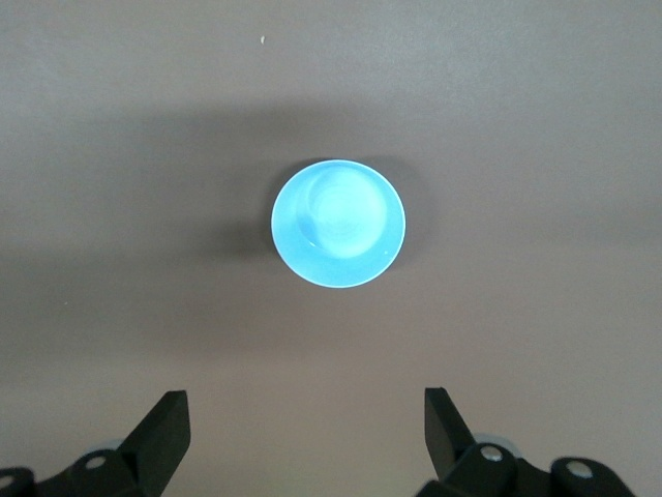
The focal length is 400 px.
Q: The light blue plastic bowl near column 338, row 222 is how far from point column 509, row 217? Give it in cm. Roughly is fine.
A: 17 centimetres
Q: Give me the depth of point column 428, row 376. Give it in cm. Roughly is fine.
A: 46 centimetres
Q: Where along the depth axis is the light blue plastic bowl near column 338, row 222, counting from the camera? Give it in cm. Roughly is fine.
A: 39 centimetres
